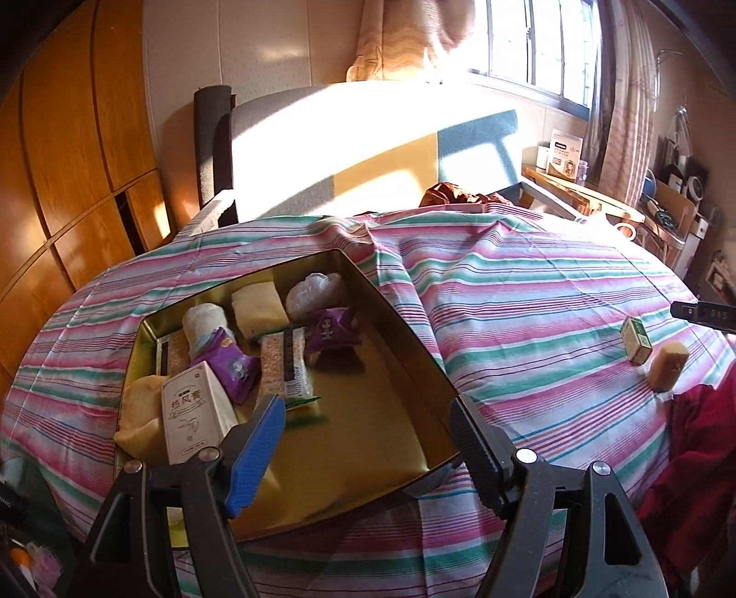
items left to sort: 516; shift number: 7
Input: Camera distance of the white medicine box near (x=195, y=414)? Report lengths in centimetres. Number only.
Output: 17.6
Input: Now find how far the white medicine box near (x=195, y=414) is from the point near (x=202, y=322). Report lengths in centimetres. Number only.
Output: 13.2
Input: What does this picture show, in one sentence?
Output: A gripper with two black fingers is held over a bed, where a shiny tray holds boxes, wrapped packets and other small items, with a sunlit window behind.
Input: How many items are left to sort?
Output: 516 items
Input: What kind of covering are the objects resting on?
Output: They are resting on a striped bed cover.
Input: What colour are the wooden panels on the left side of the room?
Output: The wooden panels are orange-brown.
